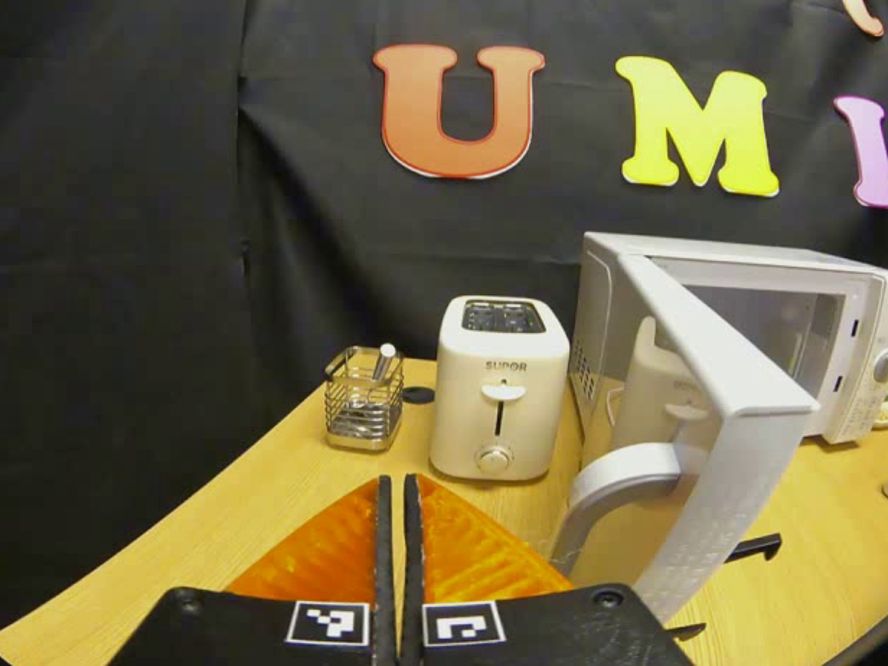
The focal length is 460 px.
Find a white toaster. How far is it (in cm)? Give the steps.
Position in the image: (505, 343)
Opposite edges: (437, 384), (563, 393)
Size in the image = √((563 − 437)² + (393 − 384)²) = 126 px
Real size ≈ 10.9 cm
Depth = focal length × real size ÷ size in the image = 460 × 10.9 ÷ 126 = 39.8 cm
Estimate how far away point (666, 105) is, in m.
0.670
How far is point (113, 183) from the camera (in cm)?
57.9
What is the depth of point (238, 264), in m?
0.828
